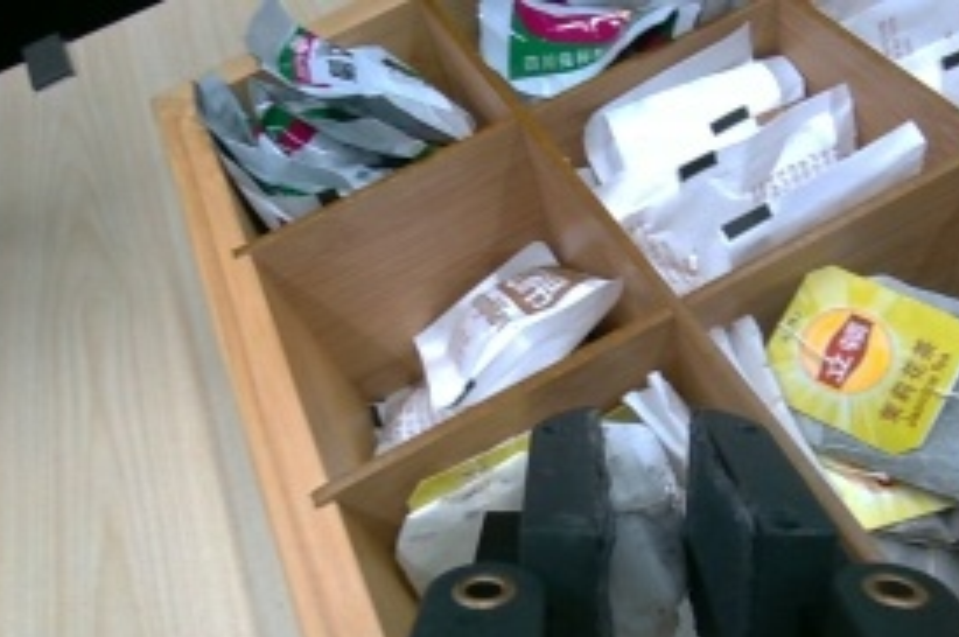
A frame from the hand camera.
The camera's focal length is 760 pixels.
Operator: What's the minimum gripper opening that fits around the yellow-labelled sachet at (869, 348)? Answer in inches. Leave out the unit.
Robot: 1.2
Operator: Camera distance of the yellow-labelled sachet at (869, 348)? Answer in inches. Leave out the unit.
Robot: 5.4
